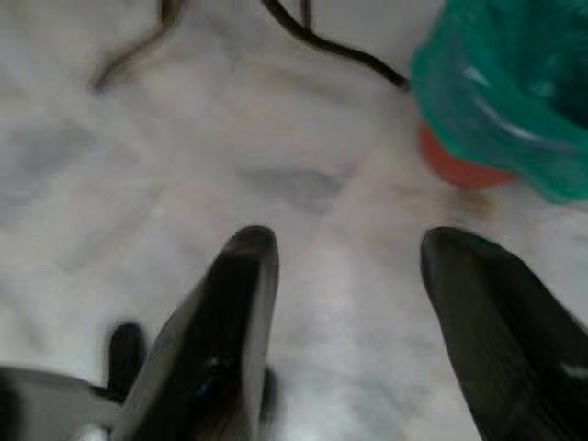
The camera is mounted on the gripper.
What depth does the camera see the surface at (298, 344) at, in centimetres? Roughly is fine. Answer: Maybe 62 cm.
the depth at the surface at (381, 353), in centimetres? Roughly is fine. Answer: Somewhere near 61 cm.
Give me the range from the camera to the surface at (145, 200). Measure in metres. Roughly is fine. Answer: Close to 0.70 m.
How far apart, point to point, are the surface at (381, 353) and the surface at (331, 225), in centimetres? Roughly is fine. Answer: Just about 23 cm.
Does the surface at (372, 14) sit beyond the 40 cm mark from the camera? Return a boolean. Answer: True
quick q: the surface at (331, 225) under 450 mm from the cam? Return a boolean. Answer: False
